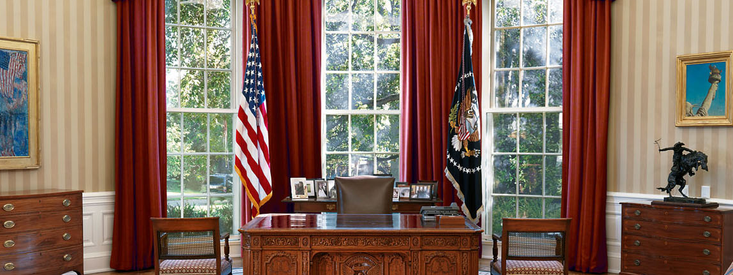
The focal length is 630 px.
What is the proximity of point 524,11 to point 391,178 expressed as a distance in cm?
247

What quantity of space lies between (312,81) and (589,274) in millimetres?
3388

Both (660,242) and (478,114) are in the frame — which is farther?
(478,114)

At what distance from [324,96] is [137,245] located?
2.47 m

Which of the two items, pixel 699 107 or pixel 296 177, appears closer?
pixel 699 107

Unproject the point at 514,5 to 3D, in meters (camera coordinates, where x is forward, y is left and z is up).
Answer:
(6.63, -1.56, 1.38)

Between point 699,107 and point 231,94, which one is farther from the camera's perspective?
point 231,94

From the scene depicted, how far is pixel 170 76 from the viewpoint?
6423 millimetres

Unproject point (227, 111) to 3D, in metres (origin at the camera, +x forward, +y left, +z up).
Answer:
(6.66, 1.47, 0.27)

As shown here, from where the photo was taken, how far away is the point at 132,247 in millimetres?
6050

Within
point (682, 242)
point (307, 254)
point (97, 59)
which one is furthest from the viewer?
point (97, 59)

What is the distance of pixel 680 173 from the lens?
527 centimetres

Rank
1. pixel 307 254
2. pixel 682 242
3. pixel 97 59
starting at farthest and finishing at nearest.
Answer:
pixel 97 59
pixel 682 242
pixel 307 254

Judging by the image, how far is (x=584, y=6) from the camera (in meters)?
6.12

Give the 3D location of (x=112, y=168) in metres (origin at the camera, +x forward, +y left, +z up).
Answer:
(6.14, 2.49, -0.30)

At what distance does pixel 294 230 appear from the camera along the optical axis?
4.06m

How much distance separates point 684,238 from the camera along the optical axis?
16.7 feet

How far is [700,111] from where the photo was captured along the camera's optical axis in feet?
18.1

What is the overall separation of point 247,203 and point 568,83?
11.4 feet

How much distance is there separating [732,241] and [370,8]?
4.11 metres

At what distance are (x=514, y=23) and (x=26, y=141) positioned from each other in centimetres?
484

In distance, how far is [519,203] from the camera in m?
6.62

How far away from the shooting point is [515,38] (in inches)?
260
